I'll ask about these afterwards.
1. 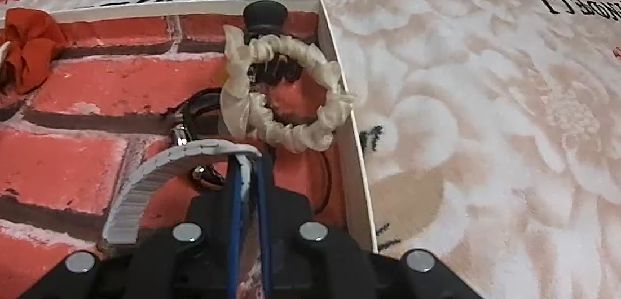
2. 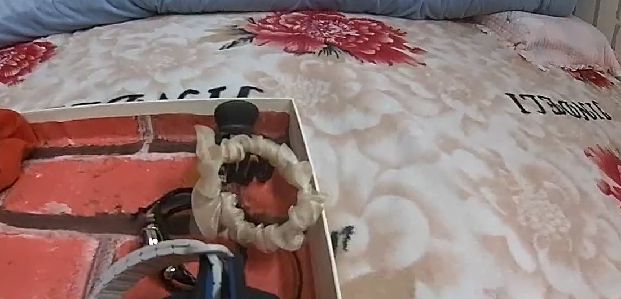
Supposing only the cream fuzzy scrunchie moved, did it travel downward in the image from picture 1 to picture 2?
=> yes
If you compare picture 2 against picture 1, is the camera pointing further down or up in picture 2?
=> up
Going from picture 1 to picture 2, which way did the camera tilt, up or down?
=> up
